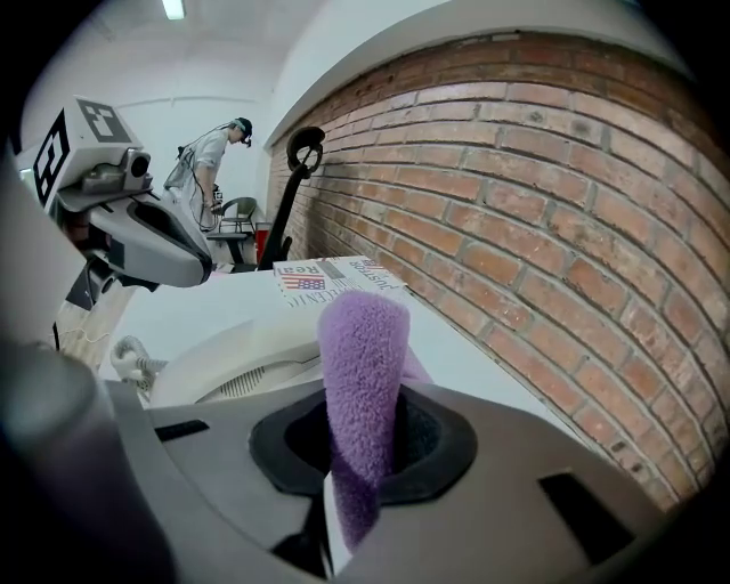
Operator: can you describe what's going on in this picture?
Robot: a gripper is holding a purple fuzzy cloth over a white table with a corded phone on it. another gripper with black and white markers is on the left, and a person wearing headgear stands in the background. a brick wall runs along the right side.
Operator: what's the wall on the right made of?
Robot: reddish brick
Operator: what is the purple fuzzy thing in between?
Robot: the gripper's jaws
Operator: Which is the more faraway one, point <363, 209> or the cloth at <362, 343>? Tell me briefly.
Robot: point <363, 209>
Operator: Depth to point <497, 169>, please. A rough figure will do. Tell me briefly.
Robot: I'd say 23 cm.
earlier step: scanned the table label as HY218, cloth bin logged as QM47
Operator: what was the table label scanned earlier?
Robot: HY218
